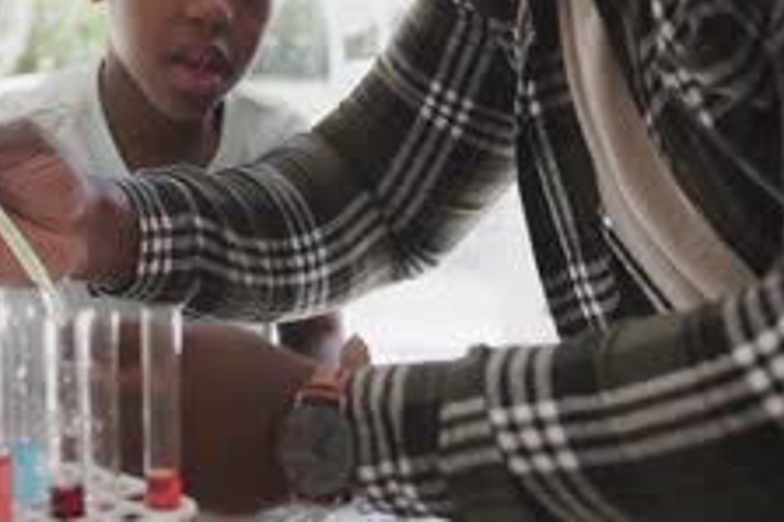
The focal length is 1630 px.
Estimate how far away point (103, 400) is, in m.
0.872
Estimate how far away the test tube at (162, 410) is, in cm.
86.0
